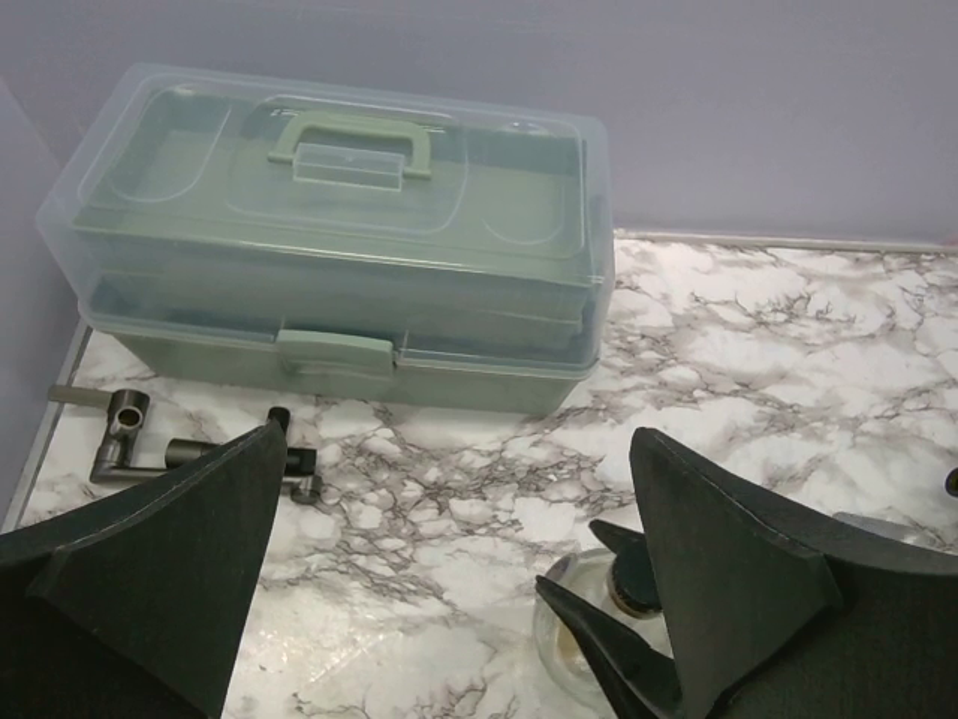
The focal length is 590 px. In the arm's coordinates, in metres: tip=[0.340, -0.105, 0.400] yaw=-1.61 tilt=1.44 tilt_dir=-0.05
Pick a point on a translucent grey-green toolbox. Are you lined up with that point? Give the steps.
Translucent grey-green toolbox: pixel (264, 232)
Going straight down, the gripper lands at: (426, 642)
Error right in the image ≈ -0.128 m
Error up in the image ≈ 0.229 m
Image right, in the arm's axes = (cos(yaw), sin(yaw)) = (cos(-1.61), sin(-1.61)) = (-0.039, -0.999)
Image up, in the arm's axes = (-sin(yaw), cos(yaw)) = (0.999, -0.039)
Move = error right × image right + error up × image up = -0.128 × (-0.039, -0.999) + 0.229 × (0.999, -0.039) = (0.234, 0.119) m
New position = tip + move = (0.340, -0.105) + (0.234, 0.119) = (0.574, 0.014) m
Distance to move = √(0.234² + 0.119²) = 0.263 m
Lined up (within 0.02 m)? 0.263 ≥ 0.02, so no
